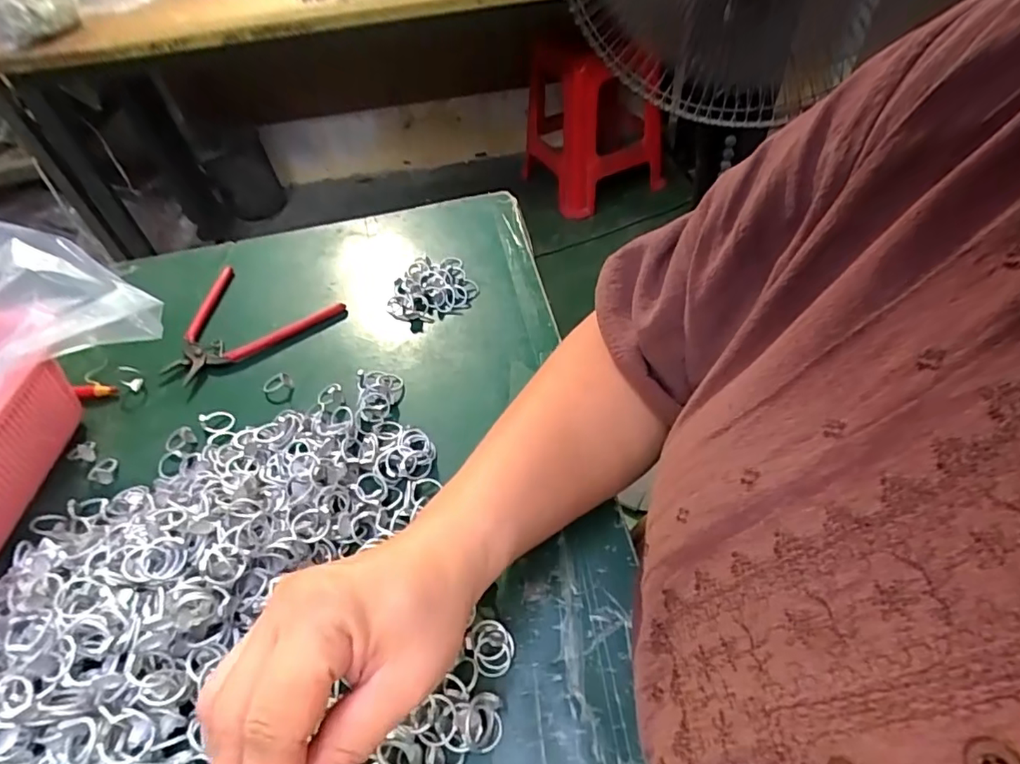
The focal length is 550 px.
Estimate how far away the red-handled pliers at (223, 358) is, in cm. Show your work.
Opposite edges: (183, 378), (345, 305)
Real span across the line of sight ≈ 15.7 cm
Apparent span = √((345 − 183)² + (378 − 305)²) = 178 px
Distance = focal length × real span / apparent span = 550 × 15.7 / 178 = 48.5 cm
